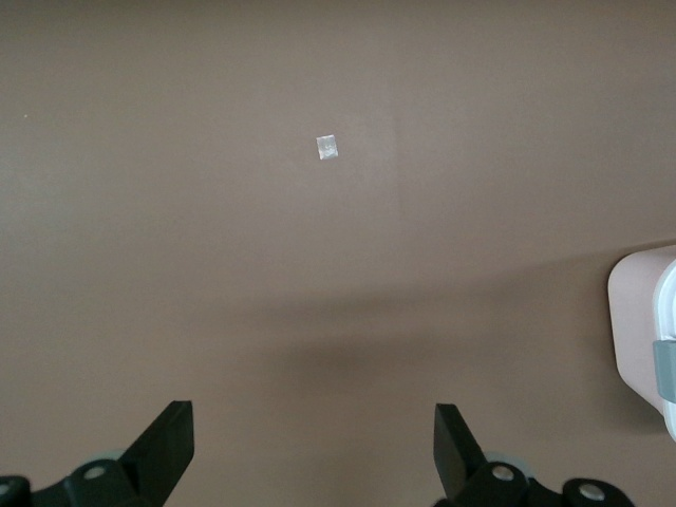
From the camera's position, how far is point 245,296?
576 millimetres

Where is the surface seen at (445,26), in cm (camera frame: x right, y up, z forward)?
(13.1, 29.2, 51.3)

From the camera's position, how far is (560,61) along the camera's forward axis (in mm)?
513

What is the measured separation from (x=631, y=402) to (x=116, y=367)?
743 millimetres

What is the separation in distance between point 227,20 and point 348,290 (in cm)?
38.7

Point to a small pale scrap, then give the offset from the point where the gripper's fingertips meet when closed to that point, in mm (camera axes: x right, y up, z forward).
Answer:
(329,146), offset (-6, 210, 376)

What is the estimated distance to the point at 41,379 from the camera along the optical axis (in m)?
0.610

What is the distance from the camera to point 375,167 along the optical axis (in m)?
0.541

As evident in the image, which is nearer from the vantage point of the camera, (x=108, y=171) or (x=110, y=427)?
(x=108, y=171)

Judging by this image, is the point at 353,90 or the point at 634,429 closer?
the point at 353,90

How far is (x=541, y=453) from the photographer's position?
59.3cm

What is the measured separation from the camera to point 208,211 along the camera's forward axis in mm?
561

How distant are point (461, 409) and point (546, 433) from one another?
0.129 metres

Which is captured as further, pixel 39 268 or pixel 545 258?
pixel 39 268

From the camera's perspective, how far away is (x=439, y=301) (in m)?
0.564

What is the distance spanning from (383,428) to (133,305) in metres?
0.404

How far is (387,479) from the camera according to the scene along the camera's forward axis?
610 mm

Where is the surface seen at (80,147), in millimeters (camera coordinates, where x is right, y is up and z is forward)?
(-357, 152, 556)
